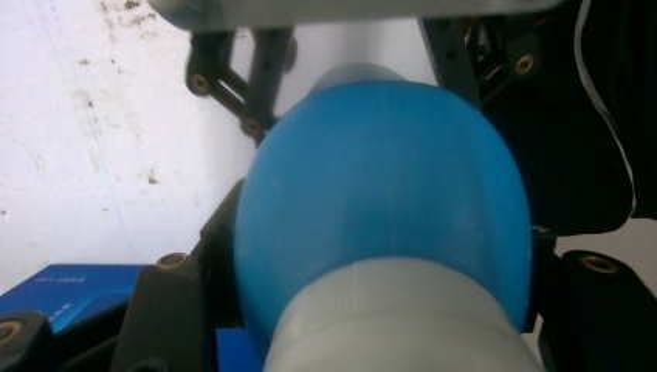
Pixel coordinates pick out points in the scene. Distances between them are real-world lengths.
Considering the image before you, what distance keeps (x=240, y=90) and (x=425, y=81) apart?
0.170 metres

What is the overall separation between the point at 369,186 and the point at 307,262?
1.9 cm

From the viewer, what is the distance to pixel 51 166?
0.288m

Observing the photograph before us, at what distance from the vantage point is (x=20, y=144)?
0.283 metres

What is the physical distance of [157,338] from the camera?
0.178 feet

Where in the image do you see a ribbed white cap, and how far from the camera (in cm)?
[402, 318], 4.7 cm

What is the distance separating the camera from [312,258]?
0.066 metres

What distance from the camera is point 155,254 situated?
312mm

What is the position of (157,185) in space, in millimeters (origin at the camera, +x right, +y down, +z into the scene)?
(-146, 0, 287)

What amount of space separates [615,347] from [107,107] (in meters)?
0.320

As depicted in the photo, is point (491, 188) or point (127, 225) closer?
point (491, 188)

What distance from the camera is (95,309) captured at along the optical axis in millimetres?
257

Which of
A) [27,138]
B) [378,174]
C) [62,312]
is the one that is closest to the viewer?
[378,174]

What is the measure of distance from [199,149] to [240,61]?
0.079 m

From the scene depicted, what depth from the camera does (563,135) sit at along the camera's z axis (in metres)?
0.339

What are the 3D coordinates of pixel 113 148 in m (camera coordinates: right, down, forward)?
(-0.178, -0.031, 0.278)

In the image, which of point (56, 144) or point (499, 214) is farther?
point (56, 144)

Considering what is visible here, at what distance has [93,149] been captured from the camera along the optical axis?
0.919ft
